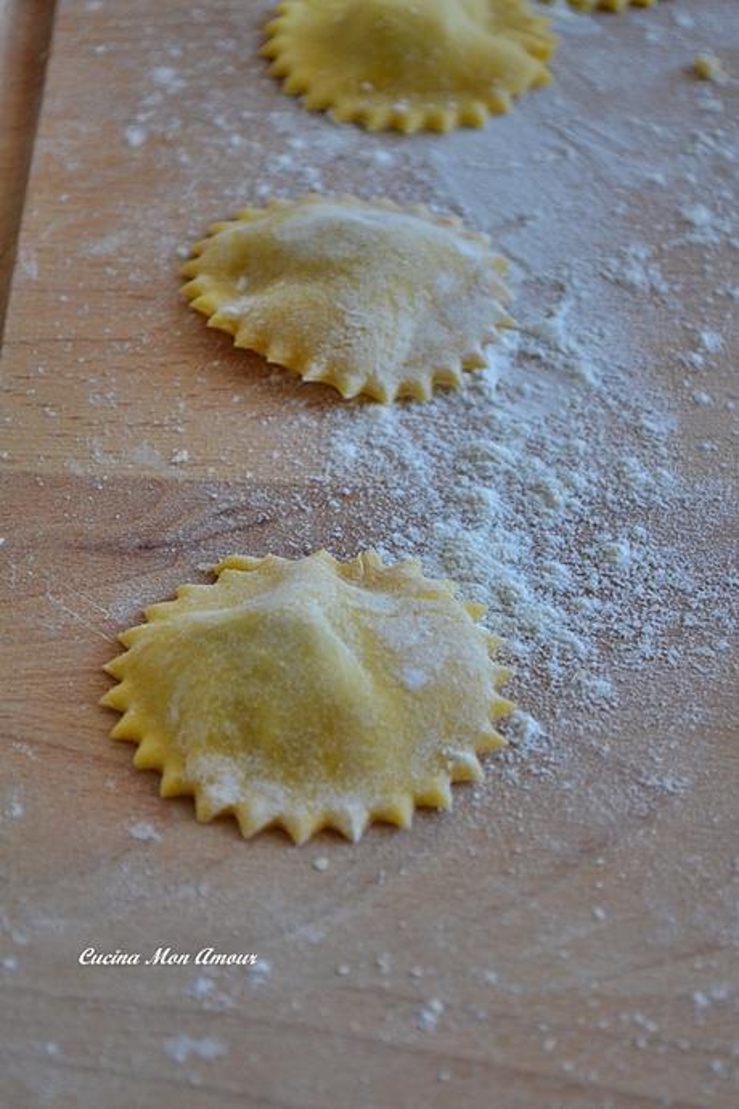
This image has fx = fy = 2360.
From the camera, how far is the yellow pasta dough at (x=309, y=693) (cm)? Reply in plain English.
From where the picture was taken, the yellow pasta dough at (x=309, y=693) is about 40.3 cm away.
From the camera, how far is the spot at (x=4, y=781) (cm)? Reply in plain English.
From where the picture was taken, the spot at (x=4, y=781) is about 40.0 cm away.
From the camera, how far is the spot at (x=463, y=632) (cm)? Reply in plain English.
From where the picture was taken, the spot at (x=463, y=632) is about 42.0 cm away.
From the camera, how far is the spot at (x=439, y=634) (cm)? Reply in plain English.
From where the picture was taken, the spot at (x=439, y=634) is about 41.8 cm away.
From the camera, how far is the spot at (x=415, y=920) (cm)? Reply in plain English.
From where the picture was taken, the spot at (x=415, y=920) is about 38.5 cm away.
